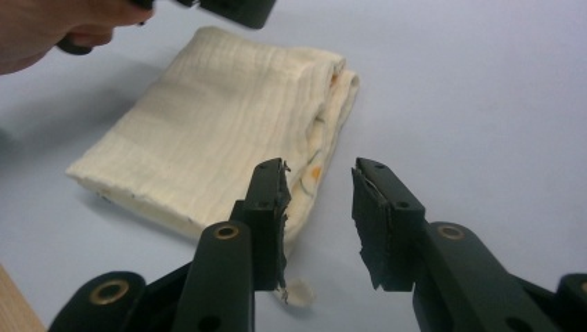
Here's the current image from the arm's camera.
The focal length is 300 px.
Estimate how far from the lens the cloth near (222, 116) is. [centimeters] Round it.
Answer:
around 21 centimeters
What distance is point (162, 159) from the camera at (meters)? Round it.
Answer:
around 0.20 meters
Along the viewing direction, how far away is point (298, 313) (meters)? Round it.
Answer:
around 0.14 meters
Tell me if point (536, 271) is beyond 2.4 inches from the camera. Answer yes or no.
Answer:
yes
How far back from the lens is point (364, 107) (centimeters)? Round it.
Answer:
around 21 centimeters
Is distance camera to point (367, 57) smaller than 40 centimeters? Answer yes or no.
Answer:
yes
